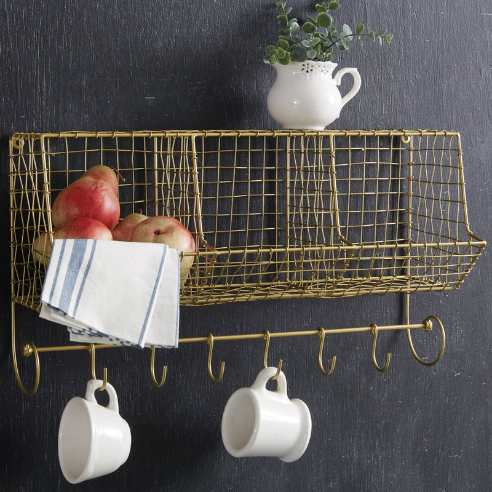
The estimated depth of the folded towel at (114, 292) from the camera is 1016 mm.
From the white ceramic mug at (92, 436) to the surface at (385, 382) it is 459 mm.
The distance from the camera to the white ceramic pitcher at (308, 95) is 1162 mm.
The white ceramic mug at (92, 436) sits 1080 mm from the camera.
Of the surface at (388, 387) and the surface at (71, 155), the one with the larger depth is the surface at (388, 387).
